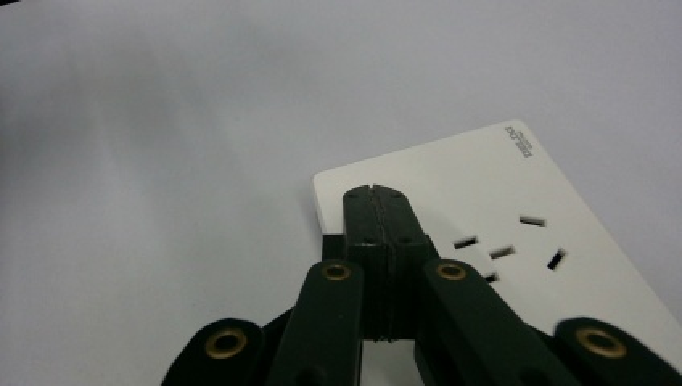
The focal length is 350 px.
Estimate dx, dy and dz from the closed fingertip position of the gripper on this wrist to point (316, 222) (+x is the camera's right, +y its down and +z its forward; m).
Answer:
(-0.019, 0.006, 0.034)

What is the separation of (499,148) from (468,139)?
0.037 feet

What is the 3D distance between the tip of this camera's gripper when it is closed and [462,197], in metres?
0.034

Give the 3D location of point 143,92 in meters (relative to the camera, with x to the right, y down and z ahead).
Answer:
(-0.113, -0.058, 0.200)

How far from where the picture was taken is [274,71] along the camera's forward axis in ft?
0.655

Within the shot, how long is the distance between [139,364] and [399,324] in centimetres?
10.2

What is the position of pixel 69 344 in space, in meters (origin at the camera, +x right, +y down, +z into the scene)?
(-0.100, 0.057, 0.129)

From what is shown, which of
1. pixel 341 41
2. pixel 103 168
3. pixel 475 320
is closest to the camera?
pixel 475 320

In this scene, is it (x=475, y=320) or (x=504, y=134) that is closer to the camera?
(x=475, y=320)

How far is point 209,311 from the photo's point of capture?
0.131 metres

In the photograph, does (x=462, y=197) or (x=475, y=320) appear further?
(x=462, y=197)

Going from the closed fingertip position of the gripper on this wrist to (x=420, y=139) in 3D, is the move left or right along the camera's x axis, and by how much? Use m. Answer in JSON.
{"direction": "right", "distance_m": 0.029}

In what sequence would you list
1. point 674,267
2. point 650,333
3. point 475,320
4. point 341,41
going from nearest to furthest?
point 475,320, point 650,333, point 674,267, point 341,41

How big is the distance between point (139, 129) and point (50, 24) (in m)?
0.145

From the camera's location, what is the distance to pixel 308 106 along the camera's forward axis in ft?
0.597

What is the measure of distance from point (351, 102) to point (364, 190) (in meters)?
0.080

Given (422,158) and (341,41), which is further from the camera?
(341,41)

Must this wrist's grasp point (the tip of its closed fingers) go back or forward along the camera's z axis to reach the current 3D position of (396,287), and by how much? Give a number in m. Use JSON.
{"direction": "back", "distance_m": 0.037}

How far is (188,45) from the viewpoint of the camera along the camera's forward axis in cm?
22.0

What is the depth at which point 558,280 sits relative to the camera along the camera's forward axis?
102 mm

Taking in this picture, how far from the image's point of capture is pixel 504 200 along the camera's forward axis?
117mm

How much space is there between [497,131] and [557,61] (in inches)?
3.43

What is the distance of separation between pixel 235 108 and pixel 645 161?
192 mm

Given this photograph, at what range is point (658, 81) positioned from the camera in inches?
6.67

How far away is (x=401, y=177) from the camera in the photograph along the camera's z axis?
0.126 meters

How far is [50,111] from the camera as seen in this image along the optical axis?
7.80 inches

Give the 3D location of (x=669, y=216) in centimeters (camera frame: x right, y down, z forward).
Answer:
(12.7, 0.9, 13.3)
